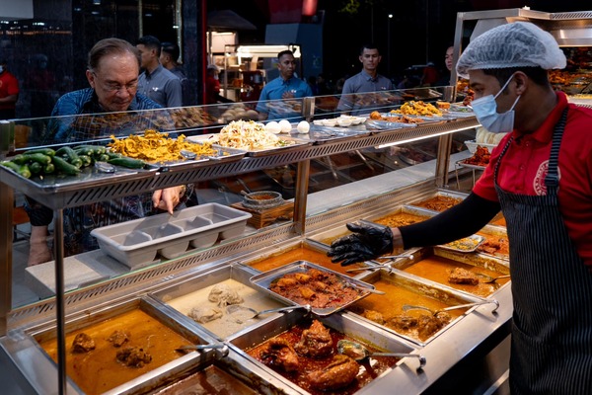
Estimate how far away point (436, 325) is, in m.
2.371
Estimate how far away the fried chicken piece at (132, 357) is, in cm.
198.9
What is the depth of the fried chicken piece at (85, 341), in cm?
203.7
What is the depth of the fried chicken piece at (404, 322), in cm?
238.5
